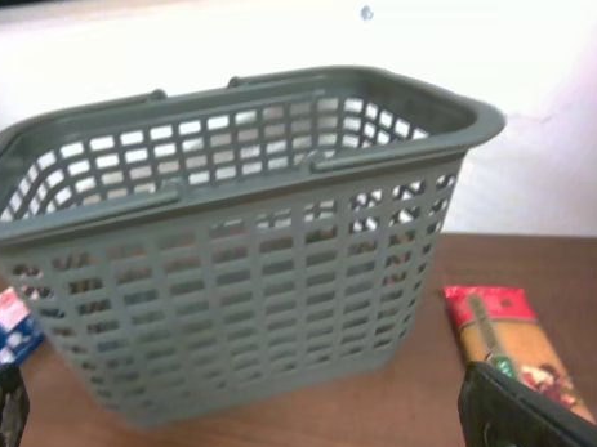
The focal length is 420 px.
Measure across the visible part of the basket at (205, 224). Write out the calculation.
Physical span ≈ 36.0 cm
Opposite edges: (196, 94), (260, 396)
Span in the image = sqrt((260 - 196)^2 + (396 - 94)^2) = 309 px
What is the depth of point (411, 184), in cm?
32.6
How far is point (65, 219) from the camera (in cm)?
25.5
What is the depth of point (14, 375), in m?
0.089
